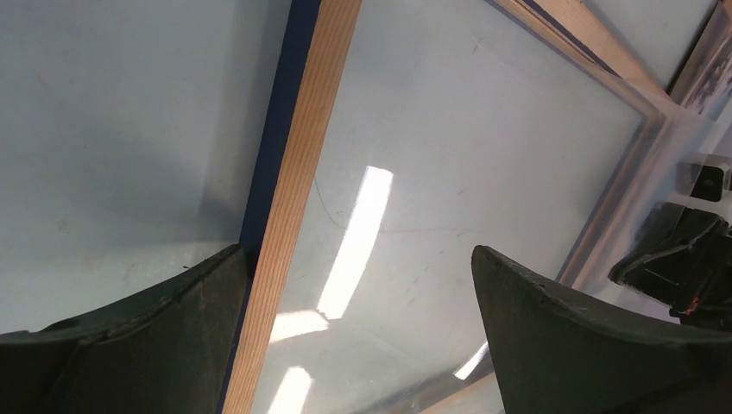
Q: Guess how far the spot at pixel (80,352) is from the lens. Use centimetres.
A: 5.9 centimetres.
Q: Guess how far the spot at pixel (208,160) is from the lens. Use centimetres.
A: 13.4 centimetres.
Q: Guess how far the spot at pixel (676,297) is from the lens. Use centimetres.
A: 36.1 centimetres.
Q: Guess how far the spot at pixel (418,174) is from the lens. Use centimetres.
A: 21.0 centimetres.
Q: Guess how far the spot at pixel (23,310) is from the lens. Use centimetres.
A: 11.9 centimetres.
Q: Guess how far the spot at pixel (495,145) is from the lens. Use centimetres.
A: 24.4 centimetres.
